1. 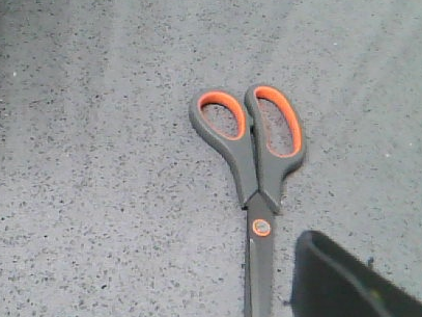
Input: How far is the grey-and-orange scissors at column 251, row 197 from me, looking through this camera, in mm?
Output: 307
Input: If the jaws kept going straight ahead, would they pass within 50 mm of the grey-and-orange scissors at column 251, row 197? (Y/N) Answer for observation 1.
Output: N
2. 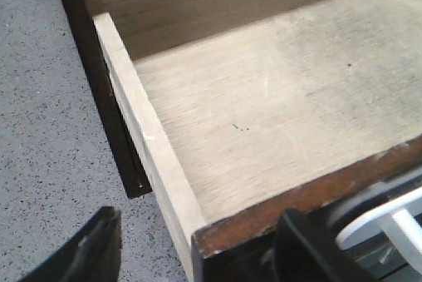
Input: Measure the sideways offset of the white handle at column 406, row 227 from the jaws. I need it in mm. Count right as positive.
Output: 78
